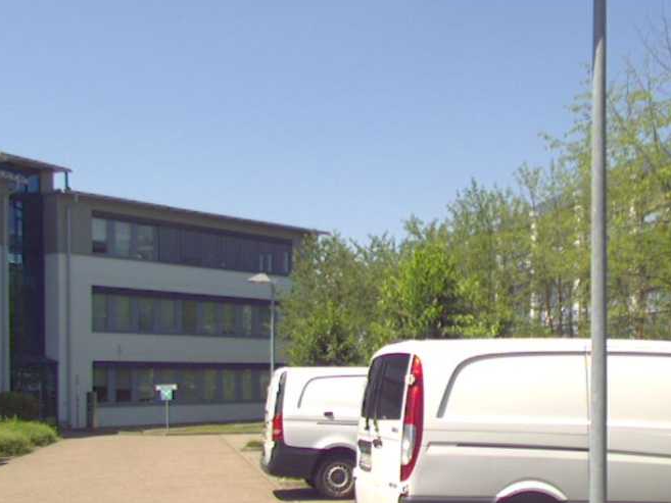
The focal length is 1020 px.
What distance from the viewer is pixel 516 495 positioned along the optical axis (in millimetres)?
7122

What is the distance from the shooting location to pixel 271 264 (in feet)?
176

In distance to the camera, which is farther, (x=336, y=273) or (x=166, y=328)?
(x=166, y=328)

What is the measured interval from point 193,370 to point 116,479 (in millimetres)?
29049

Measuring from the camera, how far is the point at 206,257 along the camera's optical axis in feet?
166

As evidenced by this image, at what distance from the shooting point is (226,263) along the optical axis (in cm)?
5143

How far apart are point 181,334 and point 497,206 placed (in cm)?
1764

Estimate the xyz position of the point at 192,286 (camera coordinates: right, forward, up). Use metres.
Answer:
(-6.69, 49.53, -1.67)

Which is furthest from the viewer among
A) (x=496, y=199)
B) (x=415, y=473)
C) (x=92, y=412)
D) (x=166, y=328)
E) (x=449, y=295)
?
(x=166, y=328)

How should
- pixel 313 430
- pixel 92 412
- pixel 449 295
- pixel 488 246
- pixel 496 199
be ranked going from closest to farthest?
1. pixel 313 430
2. pixel 449 295
3. pixel 488 246
4. pixel 496 199
5. pixel 92 412

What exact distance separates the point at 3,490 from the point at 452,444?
43.3 ft

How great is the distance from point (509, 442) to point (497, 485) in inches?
12.4

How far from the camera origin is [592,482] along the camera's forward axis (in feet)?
23.7

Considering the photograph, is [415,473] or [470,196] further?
[470,196]

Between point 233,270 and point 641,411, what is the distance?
4475cm

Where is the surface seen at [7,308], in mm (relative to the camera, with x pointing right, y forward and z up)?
(-12842, 41788, -2306)

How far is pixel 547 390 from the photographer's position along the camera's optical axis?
734 centimetres

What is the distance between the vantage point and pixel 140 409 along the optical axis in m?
46.9

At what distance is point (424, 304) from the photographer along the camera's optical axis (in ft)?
55.6

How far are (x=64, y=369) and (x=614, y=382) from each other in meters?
39.2

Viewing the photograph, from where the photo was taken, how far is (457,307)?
17375 mm

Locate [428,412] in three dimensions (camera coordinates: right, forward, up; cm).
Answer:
(66, 714, -111)
